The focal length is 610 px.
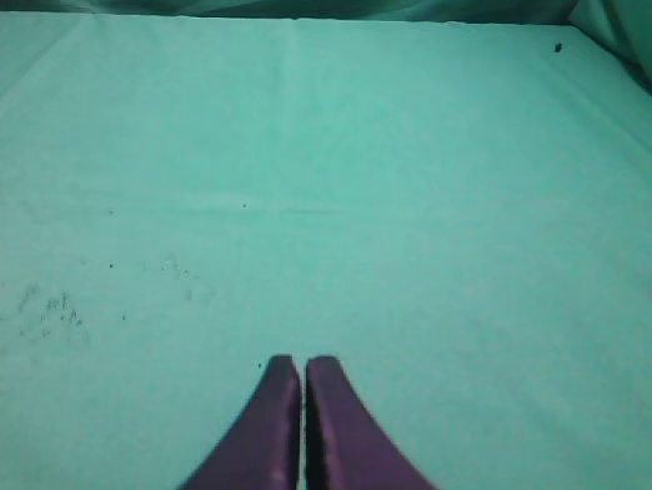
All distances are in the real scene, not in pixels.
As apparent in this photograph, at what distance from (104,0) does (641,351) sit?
643mm

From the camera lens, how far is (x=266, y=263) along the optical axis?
0.35 metres

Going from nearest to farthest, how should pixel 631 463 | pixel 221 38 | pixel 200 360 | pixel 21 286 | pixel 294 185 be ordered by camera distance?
pixel 631 463 < pixel 200 360 < pixel 21 286 < pixel 294 185 < pixel 221 38

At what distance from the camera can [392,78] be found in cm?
53.3

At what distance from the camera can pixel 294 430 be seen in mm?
91

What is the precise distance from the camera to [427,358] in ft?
0.98

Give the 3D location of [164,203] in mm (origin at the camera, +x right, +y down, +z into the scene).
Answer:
(-105, -27, 394)

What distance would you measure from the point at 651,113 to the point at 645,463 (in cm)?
31.4

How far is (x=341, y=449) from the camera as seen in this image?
83 mm

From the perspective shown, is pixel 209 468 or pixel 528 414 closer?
pixel 209 468

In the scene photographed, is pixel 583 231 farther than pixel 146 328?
Yes

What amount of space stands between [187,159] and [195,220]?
0.07 m

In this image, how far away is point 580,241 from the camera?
14.43 inches

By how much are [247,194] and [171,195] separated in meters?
0.05

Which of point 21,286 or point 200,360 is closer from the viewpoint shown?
point 200,360

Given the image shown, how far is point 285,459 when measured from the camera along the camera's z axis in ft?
0.27

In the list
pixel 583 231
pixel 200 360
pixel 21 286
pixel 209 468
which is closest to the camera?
pixel 209 468

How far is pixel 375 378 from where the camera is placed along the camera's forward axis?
0.953 feet

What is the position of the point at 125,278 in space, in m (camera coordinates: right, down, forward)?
(-0.112, 0.018, 0.339)

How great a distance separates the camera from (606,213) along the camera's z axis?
1.271ft

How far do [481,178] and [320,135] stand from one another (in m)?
0.12

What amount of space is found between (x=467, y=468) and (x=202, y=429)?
11.2 cm

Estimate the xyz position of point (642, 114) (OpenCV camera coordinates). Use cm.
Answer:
(24.2, -10.0, 47.9)
